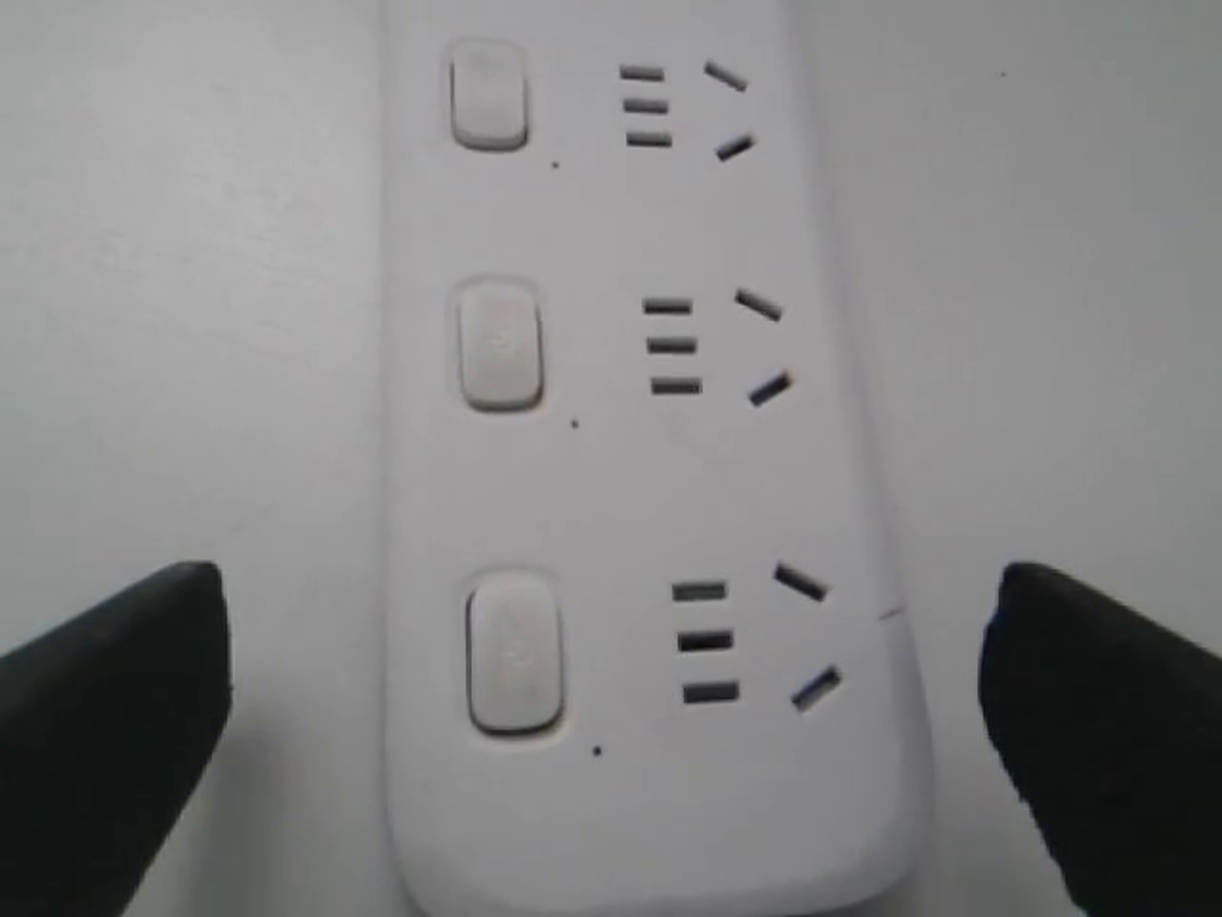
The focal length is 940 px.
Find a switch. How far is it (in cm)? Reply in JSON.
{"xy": [516, 688], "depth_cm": 11.5}
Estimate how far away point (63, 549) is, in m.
0.14
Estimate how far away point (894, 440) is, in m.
0.17
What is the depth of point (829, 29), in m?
0.19
